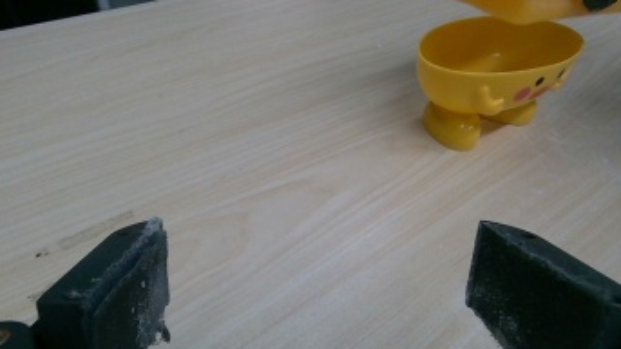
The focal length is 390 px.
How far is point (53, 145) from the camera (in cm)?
26.2
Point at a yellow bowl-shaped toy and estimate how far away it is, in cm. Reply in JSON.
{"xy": [493, 62], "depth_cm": 28.6}
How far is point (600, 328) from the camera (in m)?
0.06
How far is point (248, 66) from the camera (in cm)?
34.3
